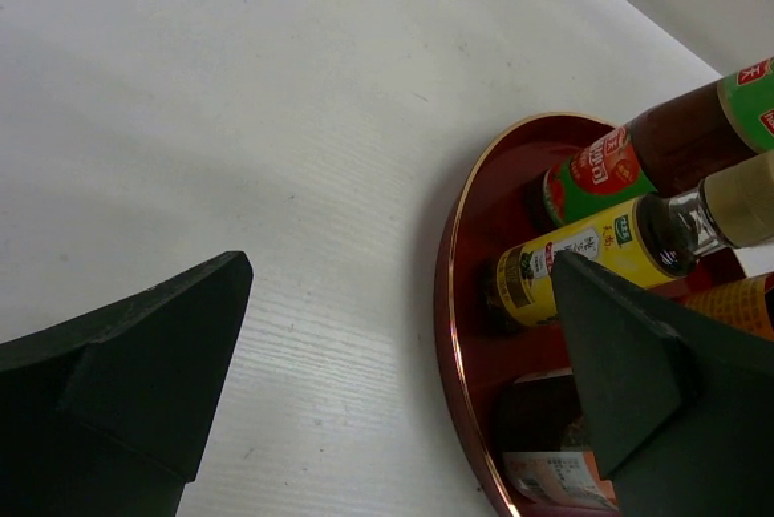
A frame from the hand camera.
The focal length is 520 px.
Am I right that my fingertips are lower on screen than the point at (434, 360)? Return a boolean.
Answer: false
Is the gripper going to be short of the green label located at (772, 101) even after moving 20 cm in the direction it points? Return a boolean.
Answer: false
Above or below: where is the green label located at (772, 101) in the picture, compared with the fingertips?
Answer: above
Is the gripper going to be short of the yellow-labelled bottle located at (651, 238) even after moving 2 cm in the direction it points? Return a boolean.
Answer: true
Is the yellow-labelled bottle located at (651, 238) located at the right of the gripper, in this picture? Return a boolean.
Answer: true
